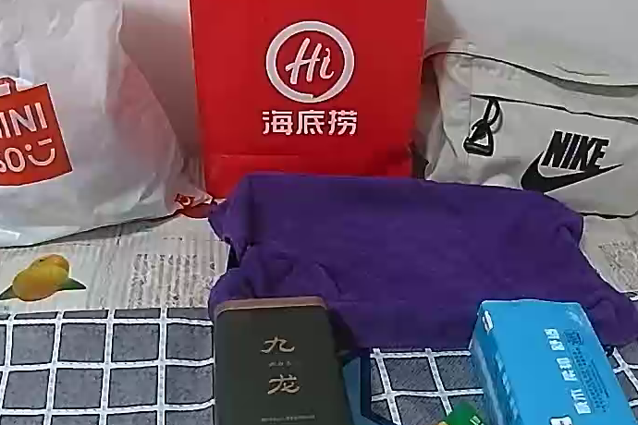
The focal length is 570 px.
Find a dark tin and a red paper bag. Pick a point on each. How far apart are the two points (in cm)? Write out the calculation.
Dark tin: at (282, 377), depth ≈ 34.4 cm
Red paper bag: at (310, 63), depth ≈ 52.3 cm
Gap across the image ≈ 27.8 cm
Depth gap = 52.3 - 34.4 = 17.9 cm
Straight-line distance = √(gap across the image² + depth gap²) = √(27.8² + 17.9²) = 33.1 cm
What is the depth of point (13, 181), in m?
0.47
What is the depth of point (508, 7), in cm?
63.8
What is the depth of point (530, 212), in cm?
56.8
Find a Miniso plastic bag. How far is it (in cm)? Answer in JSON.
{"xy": [18, 81], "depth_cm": 40.7}
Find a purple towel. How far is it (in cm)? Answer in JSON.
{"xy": [407, 248], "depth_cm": 55.1}
